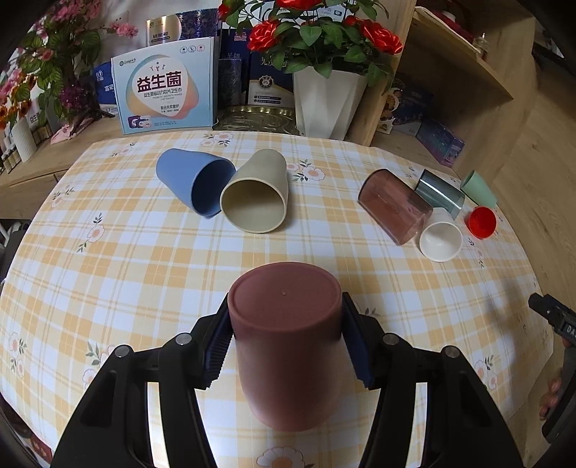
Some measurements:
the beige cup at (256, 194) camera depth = 27.7 cm
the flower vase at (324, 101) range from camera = 38.9 cm
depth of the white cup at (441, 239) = 27.0 cm
